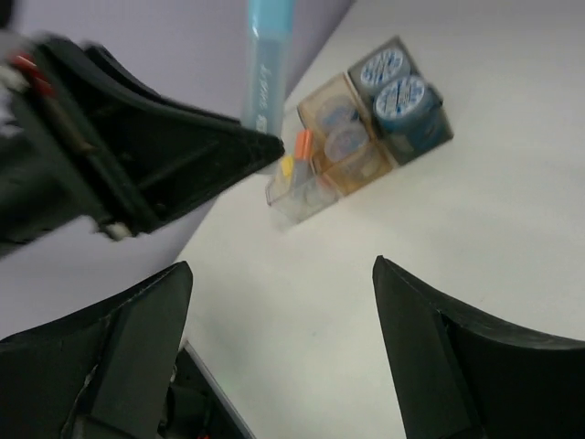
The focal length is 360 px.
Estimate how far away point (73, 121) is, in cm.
16.4
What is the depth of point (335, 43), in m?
0.68
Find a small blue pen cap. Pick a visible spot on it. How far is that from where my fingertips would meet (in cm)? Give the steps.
Where the fingertips would meet: at (281, 269), depth ≈ 14.9 cm
Small blue pen cap: at (269, 16), depth ≈ 18.0 cm
Forward = object depth - fingertip depth = 18.0 - 14.9 = 3.1 cm
Right of the fingertips ≈ -0.7 cm
Down from the fingertips ≈ -12.3 cm
Total distance = sqrt(forward^2 + right^2 + down^2) = sqrt(3.1^2 + (-0.7)^2 + (-12.3)^2) = 12.7 cm
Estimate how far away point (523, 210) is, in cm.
34.7
